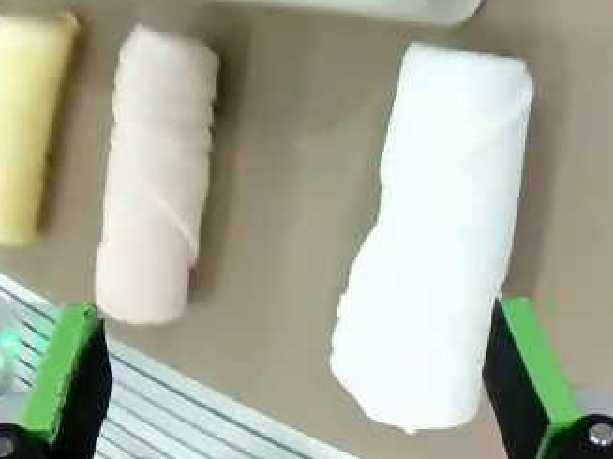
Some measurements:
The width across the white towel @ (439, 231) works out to 7.7 cm.
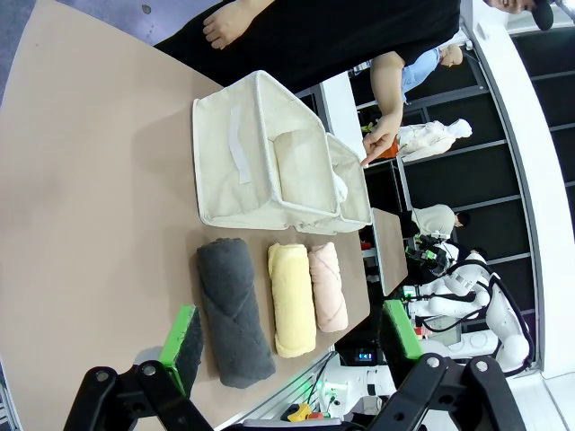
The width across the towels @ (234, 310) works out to 7.7 cm.
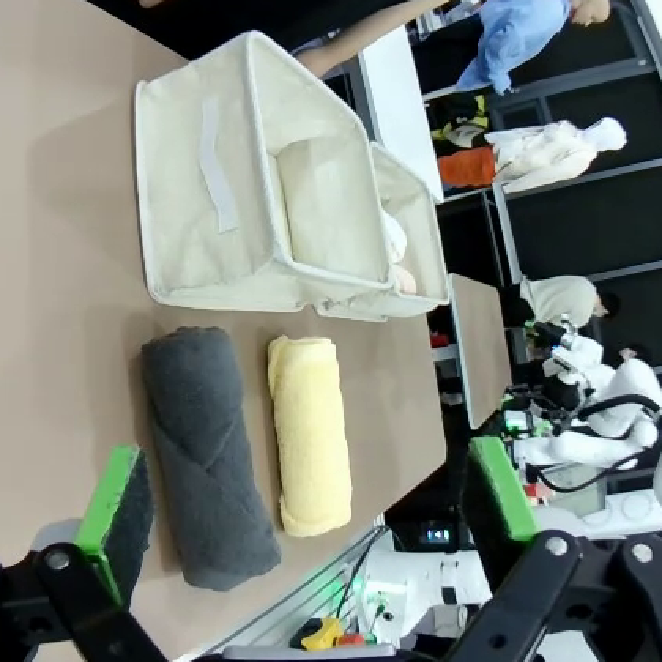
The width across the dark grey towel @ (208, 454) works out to 7.4 cm.
